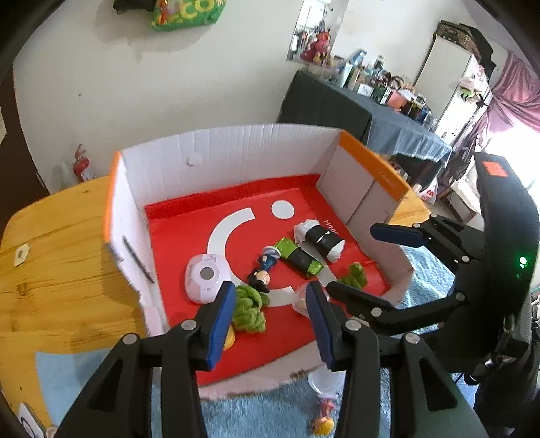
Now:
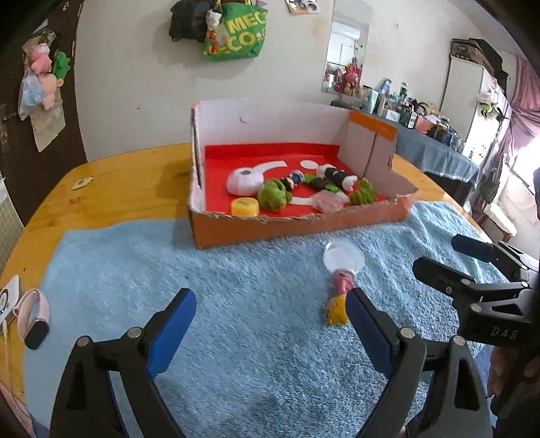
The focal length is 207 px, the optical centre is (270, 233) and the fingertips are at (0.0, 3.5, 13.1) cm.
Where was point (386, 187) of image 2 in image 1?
[377, 250]
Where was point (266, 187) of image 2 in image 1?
[238, 304]
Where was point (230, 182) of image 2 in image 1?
[189, 289]
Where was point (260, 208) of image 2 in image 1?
[234, 333]
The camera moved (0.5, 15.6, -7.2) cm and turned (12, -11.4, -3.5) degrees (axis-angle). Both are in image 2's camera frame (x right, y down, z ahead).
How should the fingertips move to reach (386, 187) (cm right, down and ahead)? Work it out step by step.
In image 1: (377, 250)
Lens distortion: too large to triangulate
Depth by eye ≈ 28.8 cm
Right of the camera ≈ 18.5 cm
Down from the camera ≈ -7.4 cm
From the fingertips = (right, down, depth) − fingertips = (18.5, -7.4, 28.8) − (0.0, 3.5, 13.1) = (18.5, -10.9, 15.7) cm
Between the fingers? no
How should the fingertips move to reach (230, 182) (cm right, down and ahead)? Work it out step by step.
In image 1: (189, 289)
Lens distortion: small
Without the rotation = (189, 289) rotated by (-12, 11.4, 3.5) degrees = (225, 330)
Shift in y = 330 − 182 = 148 px
Pixels from centre = 330 − 233 = 97 px
Depth = (focal length × move down − pixels from centre × move ahead) / shift = (207 × 15.6 − 97 × (-7.2)) / 148 = (3229.2 − (-698.4)) / 148 = 3927.6 / 148 = 26.5 cm
Right of the camera ≈ -5.3 cm
Down from the camera ≈ -6.9 cm
From the fingertips = (right, down, depth) − fingertips = (-5.3, -6.9, 26.5) − (0.0, 3.5, 13.1) = (-5.3, -10.4, 13.4) cm
Between the fingers? no
